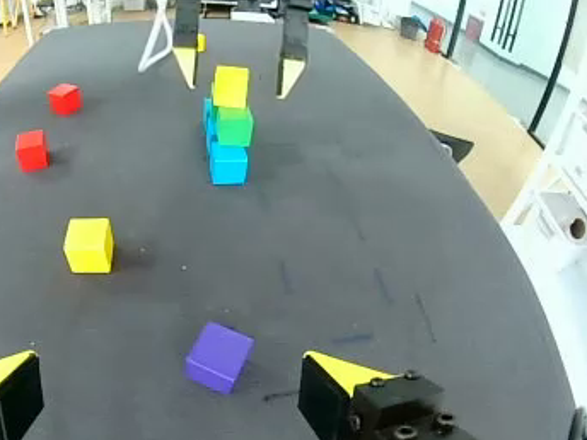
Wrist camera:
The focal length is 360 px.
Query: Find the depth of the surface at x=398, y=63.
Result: 3107 millimeters.
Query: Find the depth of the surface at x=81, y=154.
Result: 327 millimeters.
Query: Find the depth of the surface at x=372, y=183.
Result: 383 millimeters.
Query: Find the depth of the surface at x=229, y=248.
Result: 281 millimeters.
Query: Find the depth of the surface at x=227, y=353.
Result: 188 millimeters.
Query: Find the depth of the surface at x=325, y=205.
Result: 341 millimeters.
